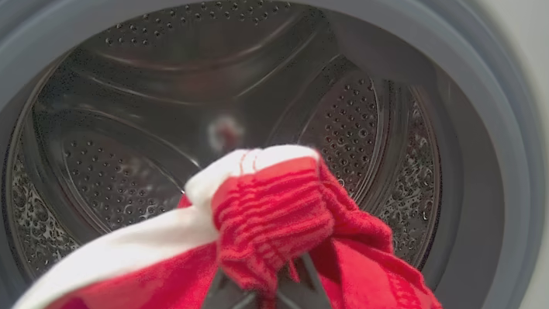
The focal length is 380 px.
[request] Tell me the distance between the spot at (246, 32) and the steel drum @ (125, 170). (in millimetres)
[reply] about 248 millimetres
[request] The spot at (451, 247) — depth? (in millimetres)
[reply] about 247 millimetres
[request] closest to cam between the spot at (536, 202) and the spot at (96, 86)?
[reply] the spot at (536, 202)
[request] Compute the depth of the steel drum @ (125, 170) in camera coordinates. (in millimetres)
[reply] about 519 millimetres
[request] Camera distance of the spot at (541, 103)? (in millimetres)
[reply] about 182 millimetres
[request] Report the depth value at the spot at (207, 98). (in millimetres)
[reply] about 474 millimetres
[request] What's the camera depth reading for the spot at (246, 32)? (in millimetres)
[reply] about 440 millimetres
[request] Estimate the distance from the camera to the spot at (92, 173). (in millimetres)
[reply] about 513 millimetres
